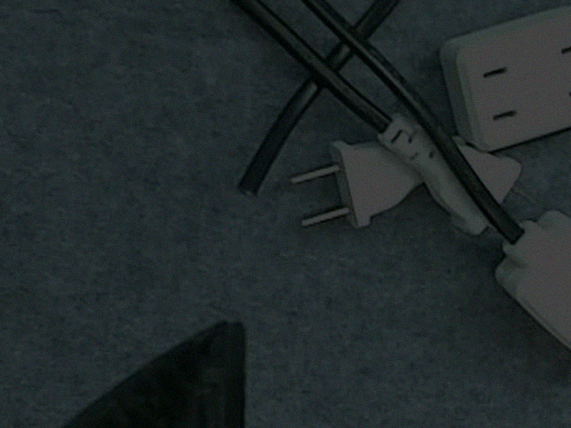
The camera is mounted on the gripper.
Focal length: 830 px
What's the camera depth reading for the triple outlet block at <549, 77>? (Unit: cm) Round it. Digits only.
22
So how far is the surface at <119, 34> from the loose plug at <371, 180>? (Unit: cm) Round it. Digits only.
8
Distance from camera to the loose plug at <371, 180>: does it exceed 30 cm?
No.
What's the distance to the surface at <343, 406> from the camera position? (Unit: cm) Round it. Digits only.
26
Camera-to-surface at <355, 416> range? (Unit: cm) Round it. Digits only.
26
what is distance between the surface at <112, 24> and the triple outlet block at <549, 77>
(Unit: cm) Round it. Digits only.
12
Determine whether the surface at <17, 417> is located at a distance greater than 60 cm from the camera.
No.
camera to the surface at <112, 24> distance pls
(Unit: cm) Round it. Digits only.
23
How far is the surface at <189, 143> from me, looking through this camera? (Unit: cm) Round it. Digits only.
24
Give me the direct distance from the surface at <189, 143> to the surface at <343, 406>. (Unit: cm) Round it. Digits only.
9
